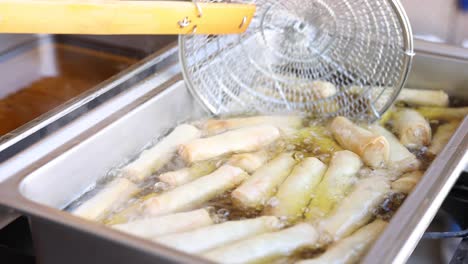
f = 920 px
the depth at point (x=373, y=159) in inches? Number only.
35.4

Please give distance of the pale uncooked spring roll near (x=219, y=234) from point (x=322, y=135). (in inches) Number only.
9.6

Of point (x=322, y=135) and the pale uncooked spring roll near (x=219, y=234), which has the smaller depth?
pale uncooked spring roll near (x=219, y=234)

